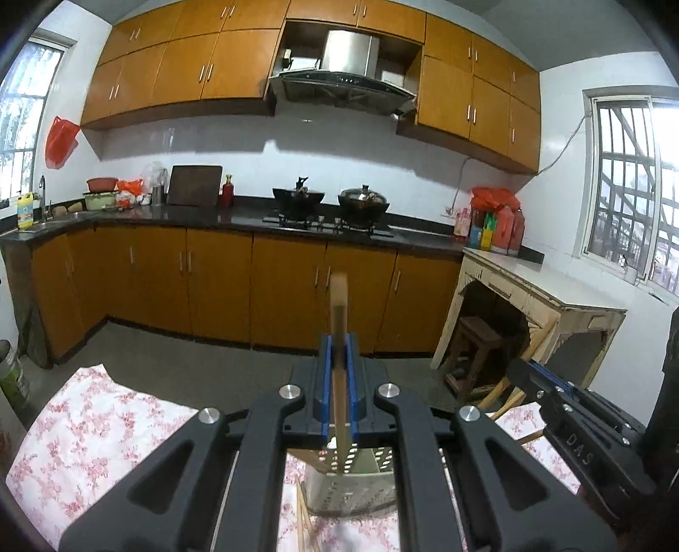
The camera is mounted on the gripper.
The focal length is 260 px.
<question>Which one is more in the foreground, the surface at [408, 183] or the surface at [254, 122]?</question>
<answer>The surface at [254, 122].</answer>
<question>camera to the surface at [551, 238] distance pls</question>
<answer>4.6 ft.</answer>
<question>What's the distance to the surface at [501, 151] from the camera position?</question>
<answer>4.6 ft.</answer>
<question>between the surface at [392, 235] and the surface at [413, 174] which is further from camera</question>
<answer>The surface at [413, 174].</answer>
<question>What's the distance from my viewpoint to the surface at [472, 399]?</question>
<answer>4.0 ft.</answer>
